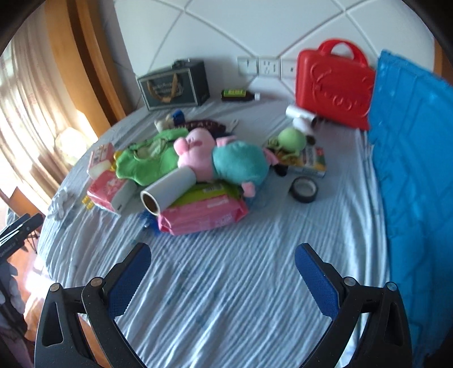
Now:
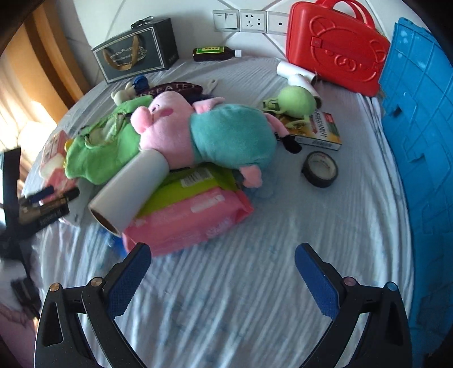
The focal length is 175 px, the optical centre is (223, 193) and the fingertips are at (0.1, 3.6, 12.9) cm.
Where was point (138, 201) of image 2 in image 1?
[173, 196]
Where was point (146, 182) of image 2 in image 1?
[180, 186]
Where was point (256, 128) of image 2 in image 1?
[253, 158]
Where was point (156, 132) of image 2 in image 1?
[190, 156]
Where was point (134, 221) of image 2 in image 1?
[168, 209]
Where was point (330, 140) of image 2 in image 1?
[316, 168]
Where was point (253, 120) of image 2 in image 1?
[252, 153]
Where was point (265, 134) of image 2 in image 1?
[260, 162]
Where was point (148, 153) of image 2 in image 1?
[183, 168]
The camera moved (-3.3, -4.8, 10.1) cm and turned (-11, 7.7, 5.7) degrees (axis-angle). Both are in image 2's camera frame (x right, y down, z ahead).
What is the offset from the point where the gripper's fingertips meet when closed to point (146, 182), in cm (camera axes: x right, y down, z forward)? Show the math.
Match in image 1: (180, 186)
Lens distortion: small
Without the rotation = (180, 186) rotated by (11, -7.7, -5.7) degrees = (150, 156)
Shift in y = 156 - 182 = -26 px
Pixels from centre = 156 - 193 = -37 px
Depth = (focal length * move down - pixels from centre * move ahead) / shift = (175 * (-4.8) - (-37) * 10.1) / (-26) = (-840 - (-373.7)) / (-26) = -466.3 / (-26) = 17.9 cm
Right of the camera: about -8.4 cm
Down from the camera: about -1.2 cm
From the fingertips = (right, down, depth) - fingertips = (-8.4, -1.2, 17.9) - (0.1, 3.6, 12.9) = (-8.5, -4.8, 5.0) cm
Would the fingertips close on that exact spot? no
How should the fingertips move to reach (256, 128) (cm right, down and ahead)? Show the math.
Match in image 1: (253, 158)
Lens distortion: small
Without the rotation = (253, 158) rotated by (11, -7.7, -5.7) degrees = (225, 120)
Shift in x = 225 - 256 = -31 px
Pixels from centre = 225 - 223 = 2 px
Depth = (focal length * move right - pixels from centre * move ahead) / shift = (175 * (-3.3) - 2 * 10.1) / (-31) = (-577.5 - 20.2) / (-31) = -597.7 / (-31) = 19.3 cm
Right of the camera: about 3.9 cm
Down from the camera: about -7.7 cm
From the fingertips = (right, down, depth) - fingertips = (3.9, -7.7, 19.3) - (0.1, 3.6, 12.9) = (3.8, -11.3, 6.4) cm
Would the fingertips close on that exact spot? no
